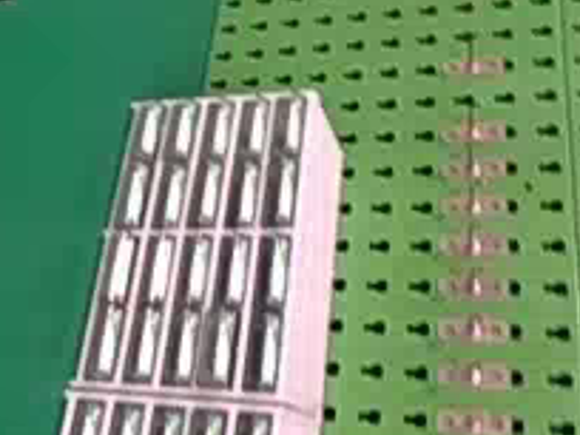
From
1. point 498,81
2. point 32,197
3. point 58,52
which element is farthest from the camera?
point 498,81

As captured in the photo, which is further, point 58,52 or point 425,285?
point 425,285

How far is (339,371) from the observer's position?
69.7cm

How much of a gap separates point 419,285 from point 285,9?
473mm

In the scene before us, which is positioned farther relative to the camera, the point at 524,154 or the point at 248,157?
the point at 524,154

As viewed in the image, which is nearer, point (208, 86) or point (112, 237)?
point (112, 237)

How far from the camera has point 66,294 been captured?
61.8 centimetres

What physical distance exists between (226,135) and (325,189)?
0.130 m

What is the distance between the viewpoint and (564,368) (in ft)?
2.069

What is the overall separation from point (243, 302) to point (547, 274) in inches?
13.46

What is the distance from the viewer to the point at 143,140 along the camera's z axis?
70.1 centimetres

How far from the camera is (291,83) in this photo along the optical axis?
88.7 cm

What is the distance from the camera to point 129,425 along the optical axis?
57.5cm

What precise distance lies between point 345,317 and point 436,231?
0.487 ft

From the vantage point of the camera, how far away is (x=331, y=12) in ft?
2.963

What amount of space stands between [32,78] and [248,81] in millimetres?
373

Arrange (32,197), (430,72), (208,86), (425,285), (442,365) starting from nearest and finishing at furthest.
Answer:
(32,197) → (442,365) → (425,285) → (430,72) → (208,86)

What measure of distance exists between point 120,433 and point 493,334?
1.311 ft

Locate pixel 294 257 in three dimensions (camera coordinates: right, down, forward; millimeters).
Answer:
(5, 39, 605)

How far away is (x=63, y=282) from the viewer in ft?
2.017

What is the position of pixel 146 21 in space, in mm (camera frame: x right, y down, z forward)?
(-177, -243, 772)

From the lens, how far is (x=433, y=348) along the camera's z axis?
2.221ft

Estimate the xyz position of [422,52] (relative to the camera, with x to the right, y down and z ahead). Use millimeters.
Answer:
(181, -225, 833)
